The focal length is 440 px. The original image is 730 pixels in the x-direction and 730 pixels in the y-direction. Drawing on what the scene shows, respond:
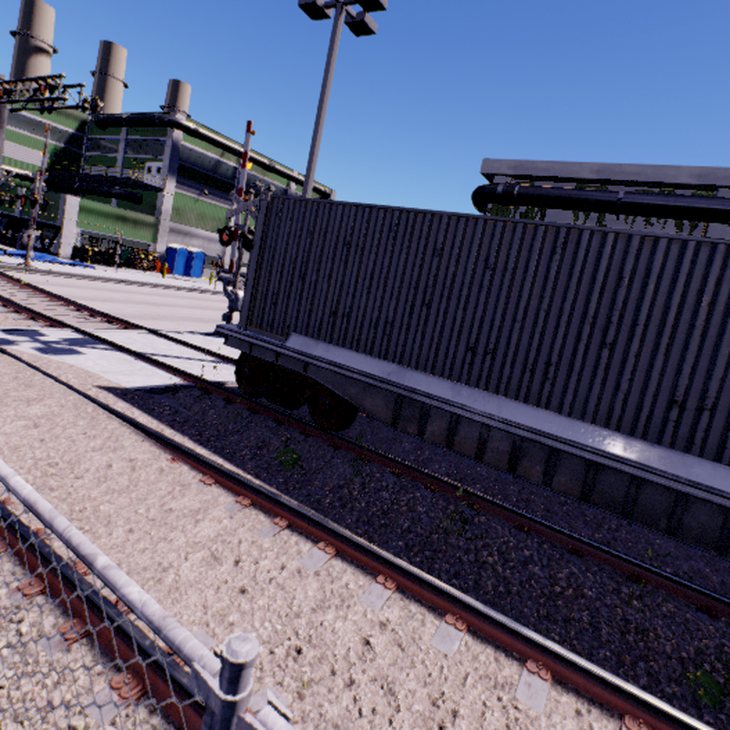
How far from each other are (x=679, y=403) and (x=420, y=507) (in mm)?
3455

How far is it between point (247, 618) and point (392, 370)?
387cm

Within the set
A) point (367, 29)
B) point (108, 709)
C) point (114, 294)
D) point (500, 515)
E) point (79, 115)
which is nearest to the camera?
point (108, 709)

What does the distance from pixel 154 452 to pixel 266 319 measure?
317 cm

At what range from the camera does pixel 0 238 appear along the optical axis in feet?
127

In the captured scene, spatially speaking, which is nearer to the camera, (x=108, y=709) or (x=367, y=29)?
(x=108, y=709)

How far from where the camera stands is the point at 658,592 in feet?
17.0

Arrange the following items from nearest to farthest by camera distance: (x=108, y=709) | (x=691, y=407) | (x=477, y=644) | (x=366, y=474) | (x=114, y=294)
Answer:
(x=108, y=709) < (x=477, y=644) < (x=691, y=407) < (x=366, y=474) < (x=114, y=294)

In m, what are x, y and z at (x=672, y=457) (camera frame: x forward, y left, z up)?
(4.85, -3.46, -1.03)

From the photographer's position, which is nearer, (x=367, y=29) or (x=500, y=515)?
(x=500, y=515)

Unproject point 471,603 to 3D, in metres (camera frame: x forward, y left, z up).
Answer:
(4.08, -0.97, -2.13)

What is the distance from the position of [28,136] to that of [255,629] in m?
60.0

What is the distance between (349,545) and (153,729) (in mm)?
2259

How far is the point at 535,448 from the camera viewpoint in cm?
570

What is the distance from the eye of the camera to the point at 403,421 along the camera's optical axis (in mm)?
6766

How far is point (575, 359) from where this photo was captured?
544 cm

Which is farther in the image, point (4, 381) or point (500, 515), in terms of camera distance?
point (4, 381)

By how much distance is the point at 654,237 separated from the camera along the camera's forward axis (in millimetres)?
4918

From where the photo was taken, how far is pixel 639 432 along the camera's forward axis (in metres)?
5.10

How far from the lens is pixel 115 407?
738cm

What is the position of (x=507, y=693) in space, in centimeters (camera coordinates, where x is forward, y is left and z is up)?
(349, -110, -249)

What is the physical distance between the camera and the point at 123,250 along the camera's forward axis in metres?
40.1

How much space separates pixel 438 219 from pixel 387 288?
1.32 meters
